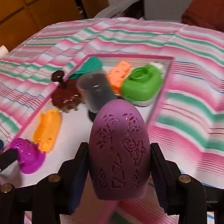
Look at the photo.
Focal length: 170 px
Ignore everything else; how wide is the purple egg-shaped shell at 120,154? (in inches)
1.6
Estimate depth: the purple egg-shaped shell at 120,154. (in inches)
3.9
